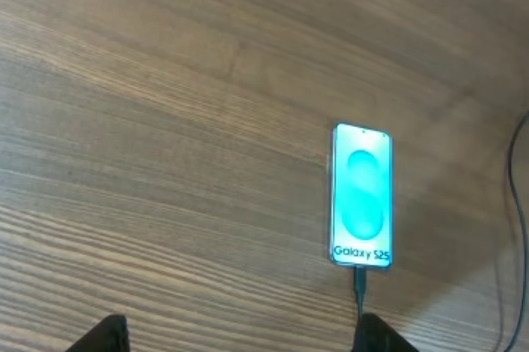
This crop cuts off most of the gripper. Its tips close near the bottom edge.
Input: I need to know whether the phone is less than 60 cm from the hand's fingertips.
Output: Yep
